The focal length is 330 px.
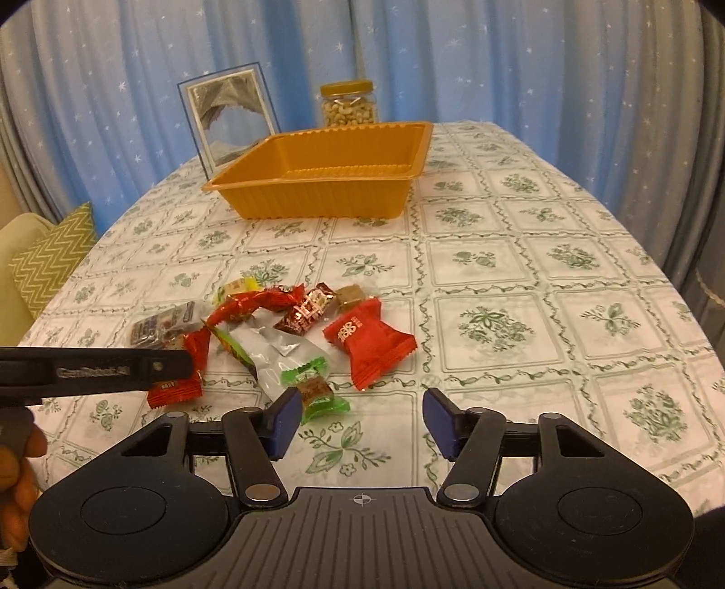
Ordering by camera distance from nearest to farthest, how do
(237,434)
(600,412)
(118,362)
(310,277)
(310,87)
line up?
(237,434)
(118,362)
(600,412)
(310,277)
(310,87)

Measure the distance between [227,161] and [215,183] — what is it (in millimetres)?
223

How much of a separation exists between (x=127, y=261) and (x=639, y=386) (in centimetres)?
59.8

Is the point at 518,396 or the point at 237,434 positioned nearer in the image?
the point at 237,434

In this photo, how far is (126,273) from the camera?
14.94 inches

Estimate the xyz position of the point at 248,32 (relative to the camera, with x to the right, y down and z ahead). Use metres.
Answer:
(-0.296, -0.733, 0.622)

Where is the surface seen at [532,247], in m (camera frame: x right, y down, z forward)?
(0.167, -0.064, 0.297)

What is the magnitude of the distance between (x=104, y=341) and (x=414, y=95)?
34.49 inches

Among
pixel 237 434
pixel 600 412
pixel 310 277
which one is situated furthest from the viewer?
pixel 310 277

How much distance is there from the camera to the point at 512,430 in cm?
8.2

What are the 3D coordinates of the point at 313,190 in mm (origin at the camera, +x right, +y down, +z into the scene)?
(-53, -135, 355)

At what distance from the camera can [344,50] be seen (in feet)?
2.105

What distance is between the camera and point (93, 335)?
0.293 metres

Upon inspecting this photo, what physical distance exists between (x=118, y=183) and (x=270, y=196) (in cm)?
104.3

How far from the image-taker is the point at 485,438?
7.6cm

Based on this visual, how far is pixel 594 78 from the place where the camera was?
56.2 cm

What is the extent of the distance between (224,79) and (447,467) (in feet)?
2.331

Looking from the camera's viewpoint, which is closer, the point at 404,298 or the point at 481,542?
the point at 481,542

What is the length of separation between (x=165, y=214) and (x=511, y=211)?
1.764ft

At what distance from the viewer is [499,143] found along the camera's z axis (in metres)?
0.542

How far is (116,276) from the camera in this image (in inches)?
15.08

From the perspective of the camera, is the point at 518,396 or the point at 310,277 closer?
the point at 518,396

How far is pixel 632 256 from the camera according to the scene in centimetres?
26.5
